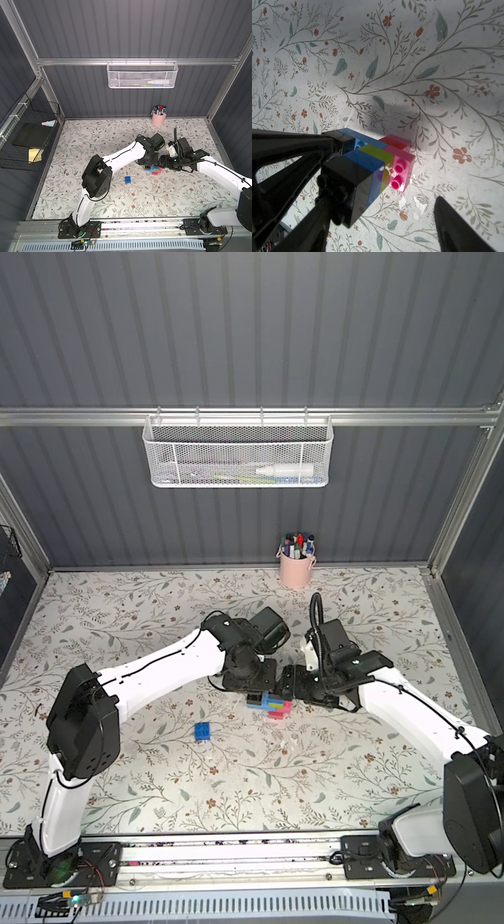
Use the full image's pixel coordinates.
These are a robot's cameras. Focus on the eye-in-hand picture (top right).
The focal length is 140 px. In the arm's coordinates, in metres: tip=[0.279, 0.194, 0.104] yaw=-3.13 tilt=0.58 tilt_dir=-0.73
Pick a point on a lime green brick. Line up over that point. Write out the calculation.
Lime green brick: at (375, 152)
Where the gripper would land: (405, 177)
Gap right in the image ≈ -0.025 m
Gap up in the image ≈ 0.023 m
Image right, in the arm's axes = (cos(yaw), sin(yaw)) = (cos(-3.13), sin(-3.13)) = (-1.000, -0.012)
Image up, in the arm's axes = (-sin(yaw), cos(yaw)) = (0.012, -1.000)
Move = gap right * image right + gap up * image up = -0.025 * (-1.000, -0.012) + 0.023 * (0.012, -1.000) = (0.025, -0.023) m
Target = tip + move = (0.279, 0.194) + (0.025, -0.023) = (0.304, 0.171) m
Length of the move = sqrt(0.025^2 + (-0.023)^2) = 0.034 m
Lined up to begin with (within 0.02 m)? 0.034 >= 0.02, so no
